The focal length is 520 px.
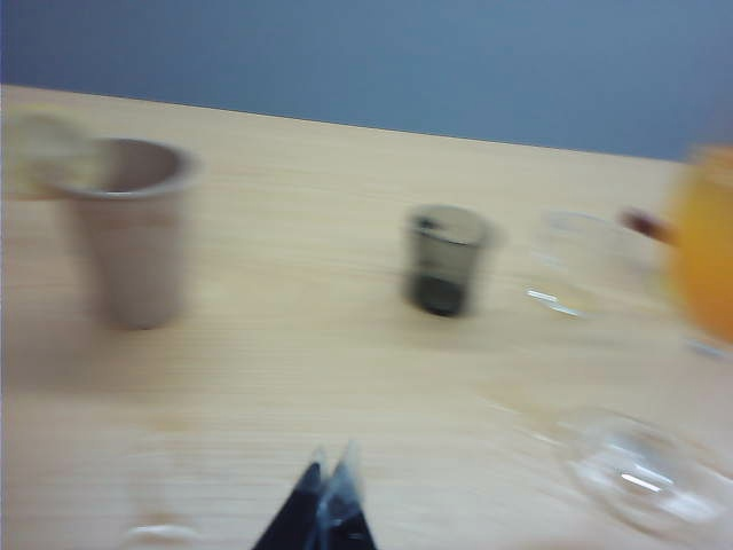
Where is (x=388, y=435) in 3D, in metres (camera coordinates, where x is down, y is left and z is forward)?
(0.084, -0.007, 0.274)

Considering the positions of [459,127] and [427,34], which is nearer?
[427,34]

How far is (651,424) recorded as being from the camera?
1.027 feet

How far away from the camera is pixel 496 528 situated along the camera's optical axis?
24.0cm

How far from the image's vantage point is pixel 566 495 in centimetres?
26.2

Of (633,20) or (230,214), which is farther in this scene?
(633,20)

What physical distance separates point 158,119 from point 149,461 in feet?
1.53

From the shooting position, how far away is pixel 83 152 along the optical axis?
26.9cm

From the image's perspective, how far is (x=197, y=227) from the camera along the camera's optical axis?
417 millimetres

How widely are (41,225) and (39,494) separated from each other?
0.23m

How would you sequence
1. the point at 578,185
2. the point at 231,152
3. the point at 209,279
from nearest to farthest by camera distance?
the point at 209,279, the point at 231,152, the point at 578,185

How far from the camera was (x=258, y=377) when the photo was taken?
294 mm

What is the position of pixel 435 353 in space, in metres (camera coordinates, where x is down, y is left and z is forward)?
(0.050, -0.038, 0.336)

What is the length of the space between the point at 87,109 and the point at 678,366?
63.4cm

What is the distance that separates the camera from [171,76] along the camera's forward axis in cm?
63.4

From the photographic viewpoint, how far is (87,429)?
24.9 cm

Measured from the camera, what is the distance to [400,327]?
1.154ft

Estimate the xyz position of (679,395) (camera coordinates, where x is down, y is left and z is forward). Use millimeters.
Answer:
(78, -198, 340)

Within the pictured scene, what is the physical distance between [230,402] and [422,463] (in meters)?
0.10

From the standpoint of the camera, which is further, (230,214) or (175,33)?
(175,33)

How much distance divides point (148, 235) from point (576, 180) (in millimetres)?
545

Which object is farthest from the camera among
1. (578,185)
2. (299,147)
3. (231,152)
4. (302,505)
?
(578,185)

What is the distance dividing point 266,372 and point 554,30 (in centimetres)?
59.5
